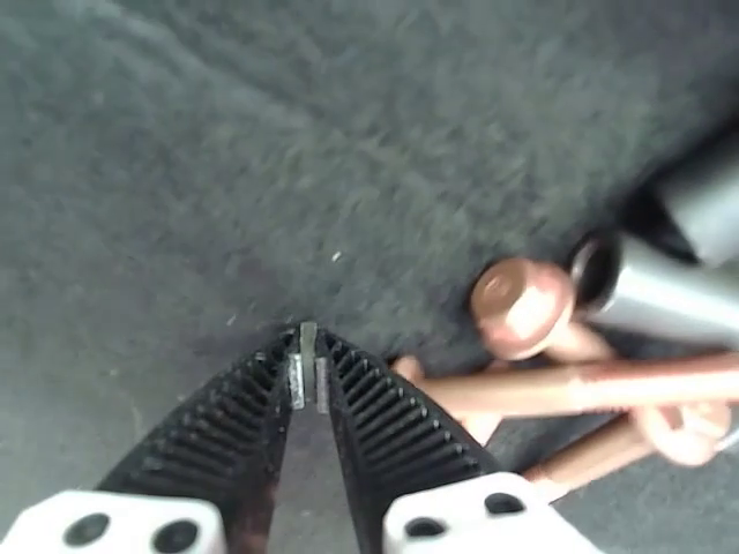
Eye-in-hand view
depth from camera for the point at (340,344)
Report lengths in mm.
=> That's 111 mm.
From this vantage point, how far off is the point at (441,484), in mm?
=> 82 mm from the camera.
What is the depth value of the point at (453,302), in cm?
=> About 11.8 cm.
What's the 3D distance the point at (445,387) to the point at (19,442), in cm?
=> Roughly 12.8 cm in a straight line.
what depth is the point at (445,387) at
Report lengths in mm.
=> It's about 124 mm away.
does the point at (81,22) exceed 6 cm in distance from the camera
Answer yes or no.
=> yes
